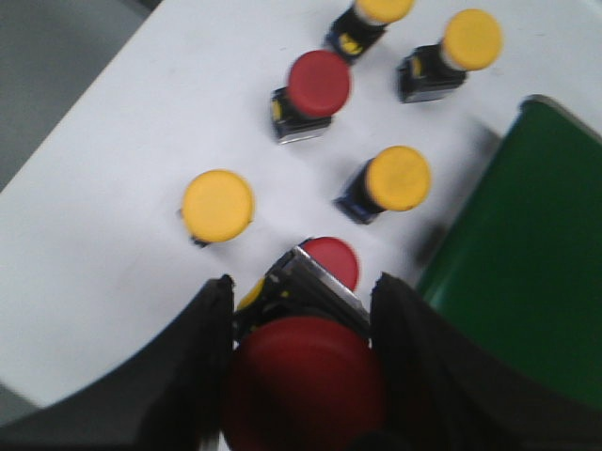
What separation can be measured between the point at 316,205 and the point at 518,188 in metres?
0.131

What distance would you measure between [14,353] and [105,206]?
104 millimetres

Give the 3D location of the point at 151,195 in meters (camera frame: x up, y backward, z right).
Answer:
(0.006, -0.310, -0.101)

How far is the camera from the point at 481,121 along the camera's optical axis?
361 mm

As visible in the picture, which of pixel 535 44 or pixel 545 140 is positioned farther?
pixel 535 44

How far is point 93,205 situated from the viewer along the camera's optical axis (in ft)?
0.994

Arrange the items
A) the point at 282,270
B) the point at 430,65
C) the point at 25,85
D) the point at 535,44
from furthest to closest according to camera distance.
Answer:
the point at 25,85 > the point at 535,44 > the point at 430,65 > the point at 282,270

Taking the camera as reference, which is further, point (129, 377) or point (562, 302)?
point (562, 302)

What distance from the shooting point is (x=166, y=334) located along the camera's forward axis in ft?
0.303

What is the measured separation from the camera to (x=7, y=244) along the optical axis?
0.291m

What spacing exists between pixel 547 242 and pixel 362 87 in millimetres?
165

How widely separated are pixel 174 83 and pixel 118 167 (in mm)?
70

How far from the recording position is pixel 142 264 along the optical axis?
0.305 metres

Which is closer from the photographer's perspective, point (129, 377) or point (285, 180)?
point (129, 377)

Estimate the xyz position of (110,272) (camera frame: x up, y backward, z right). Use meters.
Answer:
(-0.044, -0.300, -0.124)

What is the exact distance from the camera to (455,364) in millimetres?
80

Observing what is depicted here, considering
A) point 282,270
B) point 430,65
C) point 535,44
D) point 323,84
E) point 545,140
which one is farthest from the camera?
point 535,44

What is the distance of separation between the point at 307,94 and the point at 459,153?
0.154m

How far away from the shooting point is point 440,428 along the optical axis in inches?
3.02

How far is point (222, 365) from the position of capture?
111mm

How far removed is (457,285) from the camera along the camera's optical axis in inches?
10.54

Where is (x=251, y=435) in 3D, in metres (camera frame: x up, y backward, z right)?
(-0.051, -0.103, -0.011)

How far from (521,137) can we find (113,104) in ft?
0.871
